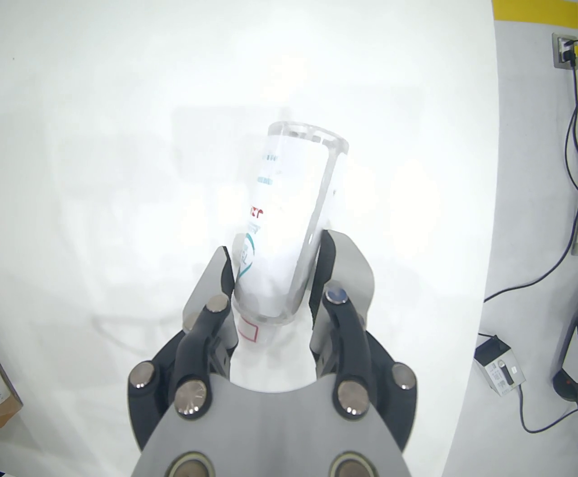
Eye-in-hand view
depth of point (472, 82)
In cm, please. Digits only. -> 11.2
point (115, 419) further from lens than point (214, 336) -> Yep.
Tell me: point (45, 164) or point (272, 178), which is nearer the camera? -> point (272, 178)
